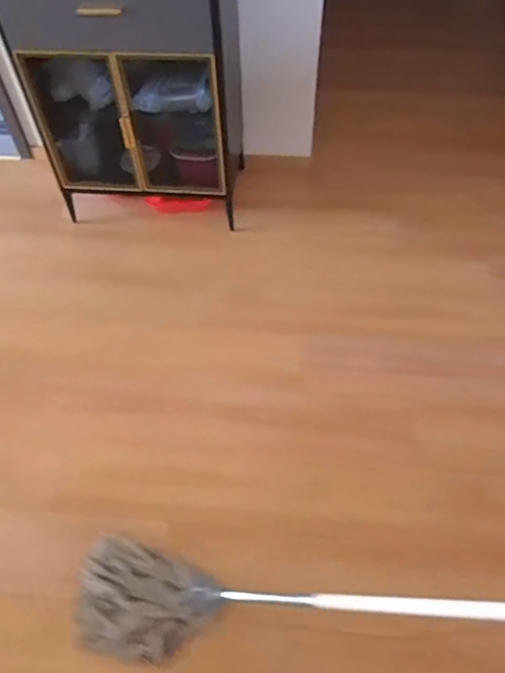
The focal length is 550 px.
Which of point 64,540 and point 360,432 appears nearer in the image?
point 64,540

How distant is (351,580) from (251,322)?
0.75 meters

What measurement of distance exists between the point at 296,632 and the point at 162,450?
51.8 cm

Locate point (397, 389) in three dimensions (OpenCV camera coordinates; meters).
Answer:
(0.395, 0.144, 1.518)

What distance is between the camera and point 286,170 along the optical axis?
2.00m

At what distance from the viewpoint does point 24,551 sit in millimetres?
1277

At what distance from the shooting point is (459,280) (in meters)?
1.67

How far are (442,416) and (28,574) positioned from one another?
1.07 metres

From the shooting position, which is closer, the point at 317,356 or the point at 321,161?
the point at 317,356

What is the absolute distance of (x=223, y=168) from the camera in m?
1.58

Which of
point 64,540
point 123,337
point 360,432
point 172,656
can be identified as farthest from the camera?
point 123,337

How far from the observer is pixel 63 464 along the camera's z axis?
138.8 centimetres

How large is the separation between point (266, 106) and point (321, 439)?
1.11 m

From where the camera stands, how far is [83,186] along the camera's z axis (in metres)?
1.70

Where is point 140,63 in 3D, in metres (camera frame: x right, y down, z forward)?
(-0.286, -0.701, 1.368)

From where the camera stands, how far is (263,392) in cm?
154.0

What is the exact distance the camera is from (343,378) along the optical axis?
1560 millimetres

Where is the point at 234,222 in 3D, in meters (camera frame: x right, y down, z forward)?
(-0.061, -0.378, 1.790)

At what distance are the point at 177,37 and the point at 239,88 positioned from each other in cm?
48.4

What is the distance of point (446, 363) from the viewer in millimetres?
1540

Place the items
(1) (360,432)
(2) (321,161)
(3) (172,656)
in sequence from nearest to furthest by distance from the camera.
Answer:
(3) (172,656) → (1) (360,432) → (2) (321,161)

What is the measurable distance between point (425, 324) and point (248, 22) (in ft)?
3.46

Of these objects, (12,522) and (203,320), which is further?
(203,320)
